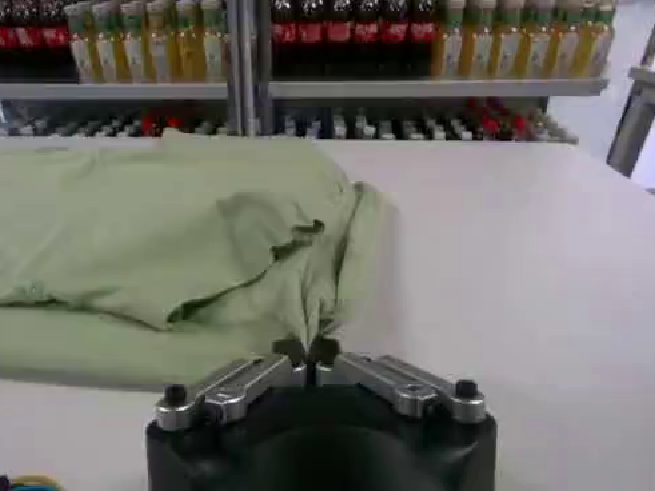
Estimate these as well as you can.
**how far away is the surface at (x=588, y=51) from the camera in this shot
Use cm.**
Estimated at 117 centimeters.

**how far is it the surface at (x=452, y=324) to the surface at (x=92, y=280)
Use cm.**
Just about 22 centimeters.

**What's the extra depth of the surface at (x=184, y=46) beyond the surface at (x=452, y=324)? Use cm.**
It's 90 centimeters farther away.

**I'd like the distance from the camera to the surface at (x=92, y=280). Use cm.**
The surface at (x=92, y=280) sits about 27 centimeters away.

